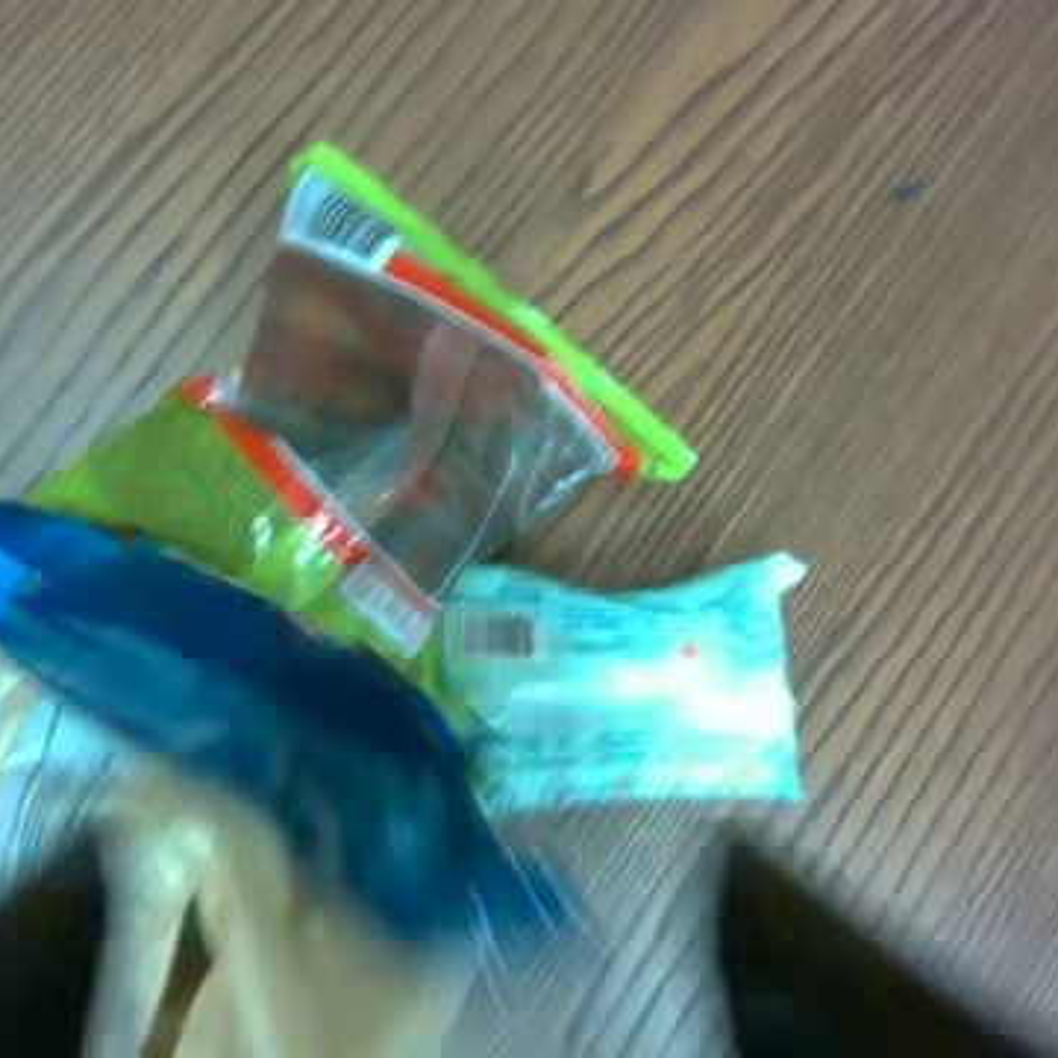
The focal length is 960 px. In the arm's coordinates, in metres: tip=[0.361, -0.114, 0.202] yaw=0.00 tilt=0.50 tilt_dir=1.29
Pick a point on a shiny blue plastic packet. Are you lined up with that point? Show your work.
Shiny blue plastic packet: pixel (277, 715)
Spot straight below the gripper: (317, 685)
Error right in the image ≈ -0.011 m
Error up in the image ≈ -0.008 m
Image right, in the arm's axes = (cos(yaw), sin(yaw)) = (cos(0.00), sin(0.00)) = (1.000, 0.000)
Image up, in the arm's axes = (-sin(yaw), cos(yaw)) = (0.000, 1.000)
Move = error right · image right + error up · image up = -0.011 · (1.000, 0.000) + (-0.008) · (0.000, 1.000) = (-0.011, -0.008) m
Goal = tip + move = (0.361, -0.114) + (-0.011, -0.008) = (0.350, -0.122) m
Distance to move = √((-0.011)² + (-0.008)²) = 0.014 m
Lined up (within 0.02 m)? 0.014 < 0.02, so yes
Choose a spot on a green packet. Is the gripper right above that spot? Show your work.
Green packet: pixel (336, 468)
Spot straight below the gripper: (317, 685)
Error right in the image ≈ 0.004 m
Error up in the image ≈ 0.059 m
Image right, in the arm's axes = (cos(yaw), sin(yaw)) = (cos(0.00), sin(0.00)) = (1.000, 0.000)
Image up, in the arm's axes = (-sin(yaw), cos(yaw)) = (0.000, 1.000)
Move = error right · image right + error up · image up = 0.004 · (1.000, 0.000) + 0.059 · (0.000, 1.000) = (0.004, 0.059) m
Goal = tip + move = (0.361, -0.114) + (0.004, 0.059) = (0.365, -0.055) m
Distance to move = √(0.004² + 0.059²) = 0.059 m
Lined up (within 0.02 m)? 0.059 ≥ 0.02, so no
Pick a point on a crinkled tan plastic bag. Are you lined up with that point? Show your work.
Crinkled tan plastic bag: pixel (1, 774)
Spot straight below the gripper: (317, 685)
Error right in the image ≈ -0.085 m
Error up in the image ≈ -0.026 m
Image right, in the arm's axes = (cos(yaw), sin(yaw)) = (cos(0.00), sin(0.00)) = (1.000, 0.000)
Image up, in the arm's axes = (-sin(yaw), cos(yaw)) = (0.000, 1.000)
Move = error right · image right + error up · image up = -0.085 · (1.000, 0.000) + (-0.026) · (0.000, 1.000) = (-0.085, -0.026) m
Goal = tip + move = (0.361, -0.114) + (-0.085, -0.026) = (0.276, -0.140) m
Distance to move = √((-0.085)² + (-0.026)²) = 0.089 m
Lined up (within 0.02 m)? 0.089 ≥ 0.02, so no
